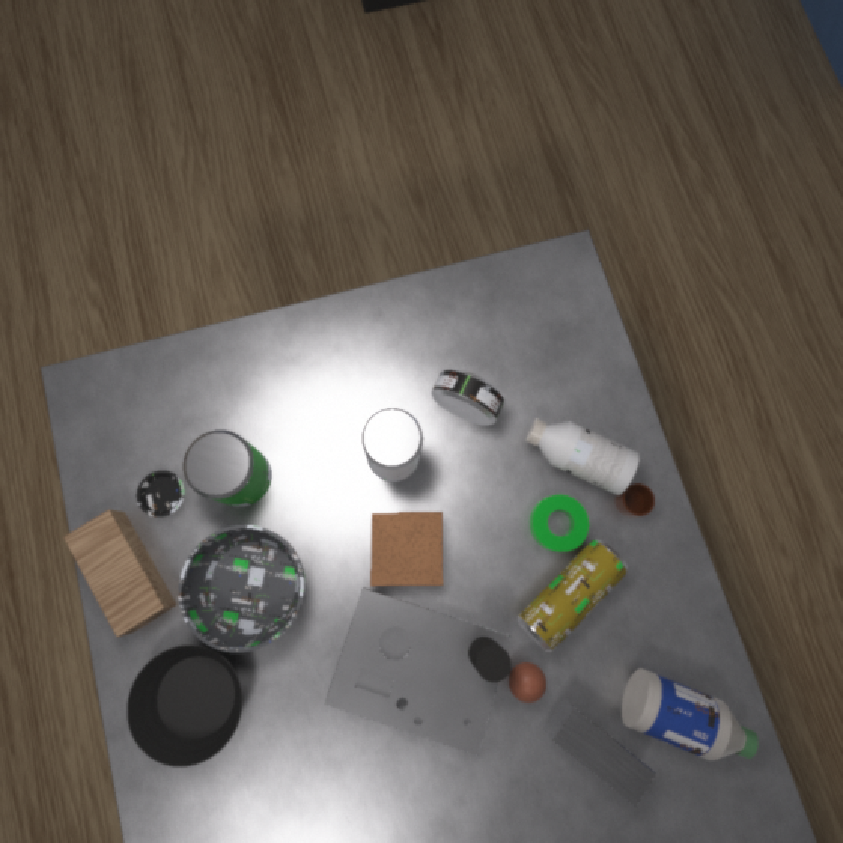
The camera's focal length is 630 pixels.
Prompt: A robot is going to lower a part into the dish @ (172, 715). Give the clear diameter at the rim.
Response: 120mm

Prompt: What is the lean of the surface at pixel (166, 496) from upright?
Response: 90 degrees

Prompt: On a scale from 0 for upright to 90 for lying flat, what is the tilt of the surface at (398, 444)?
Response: 90 degrees

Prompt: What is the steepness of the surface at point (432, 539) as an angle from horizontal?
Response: 0 degrees

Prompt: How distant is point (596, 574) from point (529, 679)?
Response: 138mm

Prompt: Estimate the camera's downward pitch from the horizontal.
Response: 78 degrees

